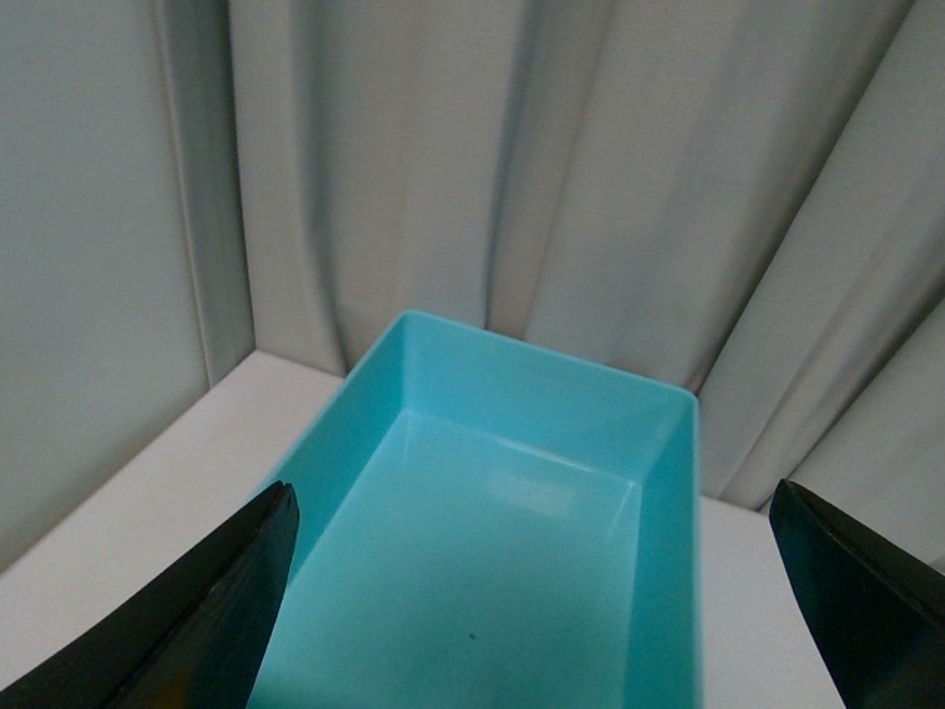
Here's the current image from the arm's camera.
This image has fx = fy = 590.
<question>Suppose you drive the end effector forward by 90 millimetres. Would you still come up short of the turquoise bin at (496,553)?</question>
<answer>Yes</answer>
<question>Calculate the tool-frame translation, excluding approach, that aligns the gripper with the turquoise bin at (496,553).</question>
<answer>Right 10 millimetres, down 263 millimetres</answer>
